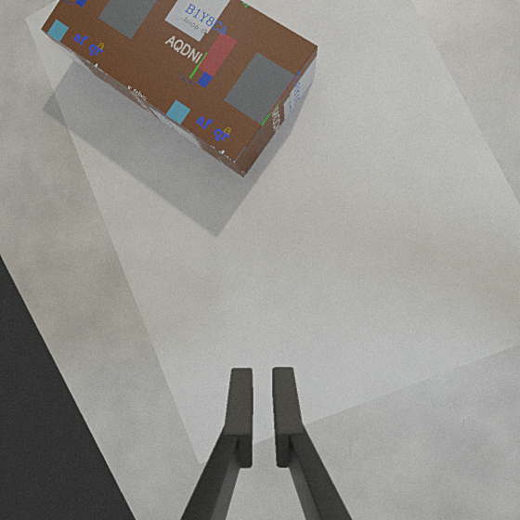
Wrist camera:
sideways and up-down end effector shift to the box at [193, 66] (centimeters; positive means right and down) ... -5.4, -17.2
shift to point the jaws at the surface at [6, 51] (centimeters; count right and down as positive) ... -26.8, -20.6
the surface at [376, 39] sideways distance from gripper (centimeters; positive means right) ... 10.3
gap fingertips the surface at [123, 452] (centimeters) ... 21.6
